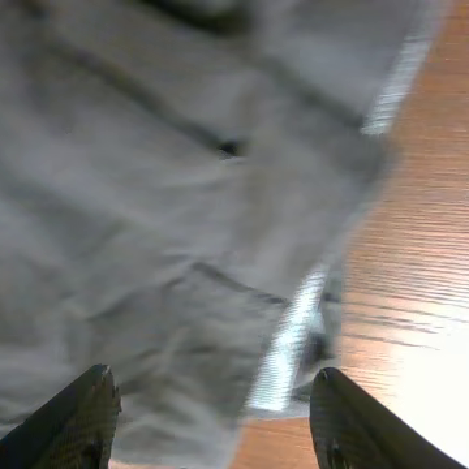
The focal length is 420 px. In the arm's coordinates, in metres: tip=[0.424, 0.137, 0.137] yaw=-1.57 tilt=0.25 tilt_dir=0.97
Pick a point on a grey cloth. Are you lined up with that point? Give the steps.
Grey cloth: pixel (121, 167)
Spot straight below the gripper: (255, 260)
Offset right in the image ≈ -0.051 m
Offset up in the image ≈ 0.038 m
Image right, in the arm's axes = (cos(yaw), sin(yaw)) = (cos(-1.57), sin(-1.57)) = (0.001, -1.000)
Image up, in the arm's axes = (-sin(yaw), cos(yaw)) = (1.000, 0.001)
Move = offset right * image right + offset up * image up = -0.051 * (0.001, -1.000) + 0.038 * (1.000, 0.001) = (0.038, 0.051) m
Target = tip + move = (0.424, 0.137) + (0.038, 0.051) = (0.462, 0.188) m
Length of the move = sqrt(0.038^2 + 0.051^2) = 0.064 m
Lined up (within 0.02 m)? 0.064 >= 0.02, so no
